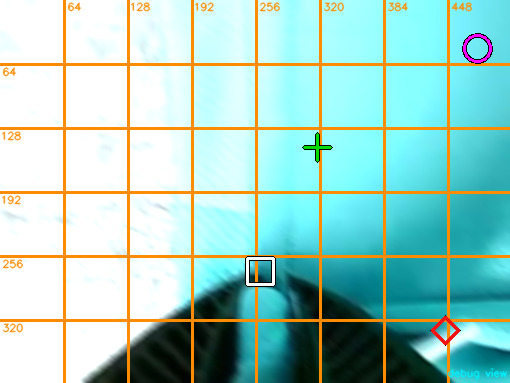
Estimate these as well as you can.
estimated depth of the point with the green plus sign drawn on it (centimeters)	12.8
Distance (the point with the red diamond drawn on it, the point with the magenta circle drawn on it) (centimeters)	6.3
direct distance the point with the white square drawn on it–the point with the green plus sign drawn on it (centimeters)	2.9
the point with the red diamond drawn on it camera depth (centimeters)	14.9
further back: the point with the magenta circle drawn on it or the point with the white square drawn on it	point with the white square drawn on it
